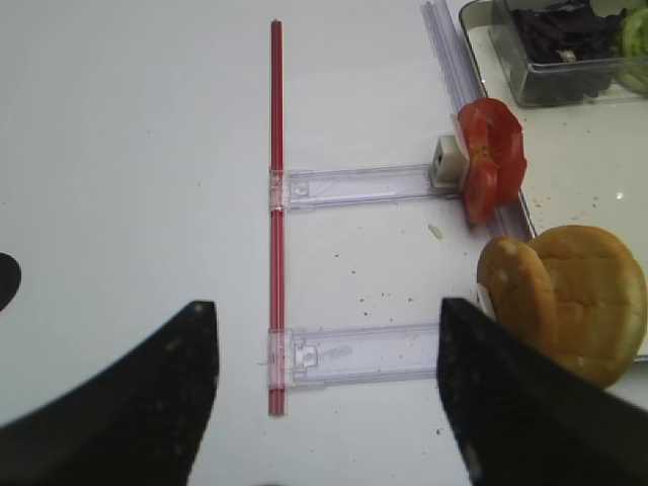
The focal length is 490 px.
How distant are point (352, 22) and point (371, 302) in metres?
0.316

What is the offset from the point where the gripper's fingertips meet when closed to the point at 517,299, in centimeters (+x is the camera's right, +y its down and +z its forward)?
(10.2, 1.4, 14.5)

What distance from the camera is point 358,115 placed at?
450mm

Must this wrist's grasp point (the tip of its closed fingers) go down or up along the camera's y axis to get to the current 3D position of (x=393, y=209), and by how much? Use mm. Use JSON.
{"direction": "up", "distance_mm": 37}

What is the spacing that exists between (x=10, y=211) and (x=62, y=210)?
43 mm

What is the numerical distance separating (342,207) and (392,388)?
0.474 feet

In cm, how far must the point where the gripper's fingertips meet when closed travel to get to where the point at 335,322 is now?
22.7

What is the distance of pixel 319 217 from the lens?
15.44 inches

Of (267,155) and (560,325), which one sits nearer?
(560,325)

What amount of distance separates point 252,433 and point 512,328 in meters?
0.167

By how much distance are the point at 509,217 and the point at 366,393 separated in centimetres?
17.0

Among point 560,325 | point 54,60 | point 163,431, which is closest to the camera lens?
point 163,431

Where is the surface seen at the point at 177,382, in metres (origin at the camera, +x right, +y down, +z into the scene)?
(-0.027, 0.030, 0.092)

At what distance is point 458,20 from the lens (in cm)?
51.7

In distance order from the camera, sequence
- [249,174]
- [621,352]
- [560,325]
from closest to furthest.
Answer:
[621,352], [560,325], [249,174]

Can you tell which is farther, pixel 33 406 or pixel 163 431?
pixel 33 406

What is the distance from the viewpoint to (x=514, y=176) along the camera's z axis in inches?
13.30

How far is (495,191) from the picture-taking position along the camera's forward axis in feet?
1.105

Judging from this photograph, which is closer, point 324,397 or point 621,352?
point 621,352

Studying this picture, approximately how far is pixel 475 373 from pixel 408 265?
272mm

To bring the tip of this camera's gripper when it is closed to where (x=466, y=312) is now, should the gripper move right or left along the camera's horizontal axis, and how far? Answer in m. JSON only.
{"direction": "right", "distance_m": 0.029}

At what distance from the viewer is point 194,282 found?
0.365 meters

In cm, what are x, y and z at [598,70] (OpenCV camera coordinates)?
(22.7, -12.4, 41.5)

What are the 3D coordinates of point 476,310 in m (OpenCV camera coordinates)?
(0.033, 0.020, 0.108)

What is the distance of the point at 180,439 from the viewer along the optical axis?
0.095 meters

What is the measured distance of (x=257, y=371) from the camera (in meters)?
0.327

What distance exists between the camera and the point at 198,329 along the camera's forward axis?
0.103 metres
